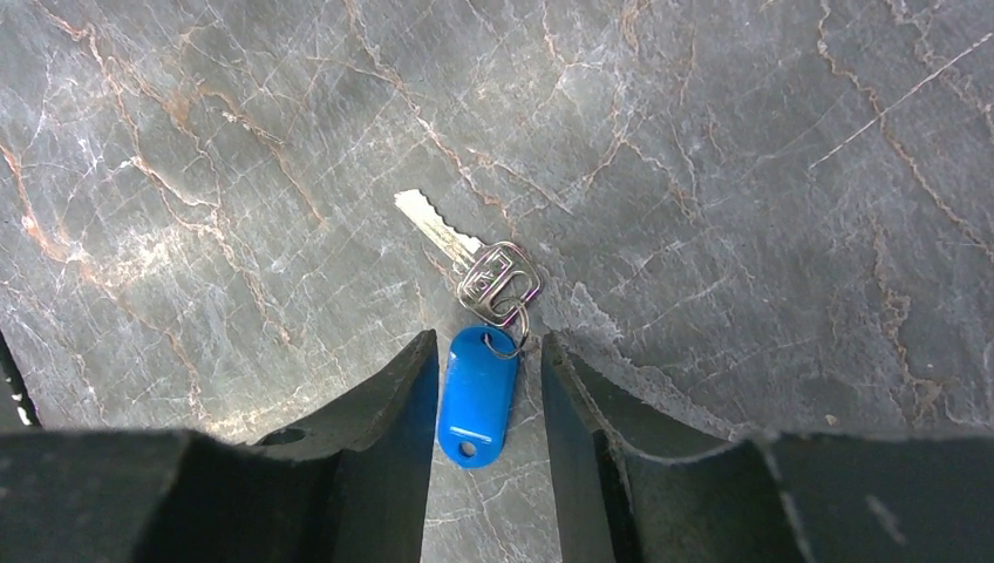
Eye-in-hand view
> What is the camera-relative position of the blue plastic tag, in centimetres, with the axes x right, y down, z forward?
(-0.4, 2.8, 15.4)
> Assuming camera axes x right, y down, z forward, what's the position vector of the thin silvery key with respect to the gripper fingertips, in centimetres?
(0.1, -2.3, 0.5)
